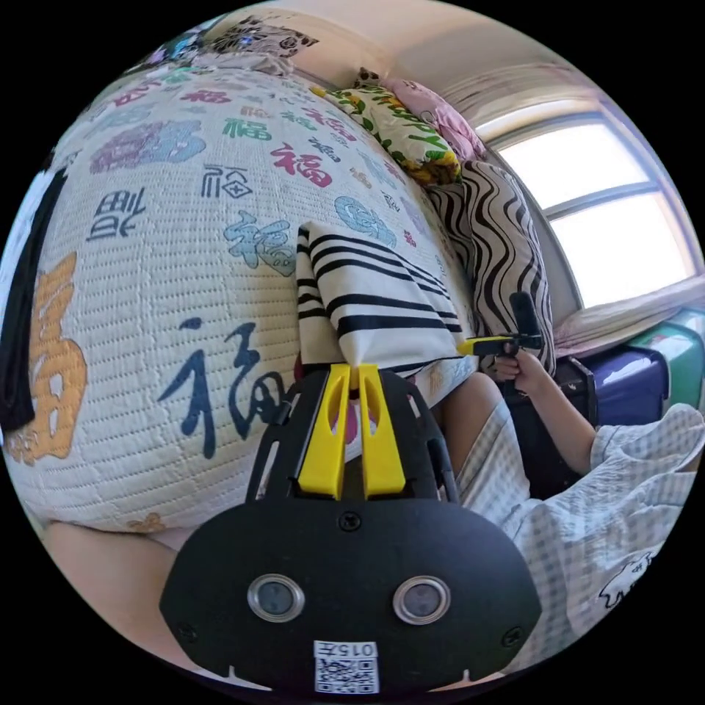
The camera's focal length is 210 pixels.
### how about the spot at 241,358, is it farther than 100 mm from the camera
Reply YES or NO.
YES.

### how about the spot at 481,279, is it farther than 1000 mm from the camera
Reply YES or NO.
NO.

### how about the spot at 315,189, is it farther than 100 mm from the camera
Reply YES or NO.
YES.

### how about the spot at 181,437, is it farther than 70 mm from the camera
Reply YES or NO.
YES.

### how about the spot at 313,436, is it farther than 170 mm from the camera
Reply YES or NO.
NO.

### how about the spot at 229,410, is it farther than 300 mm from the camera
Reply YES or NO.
NO.

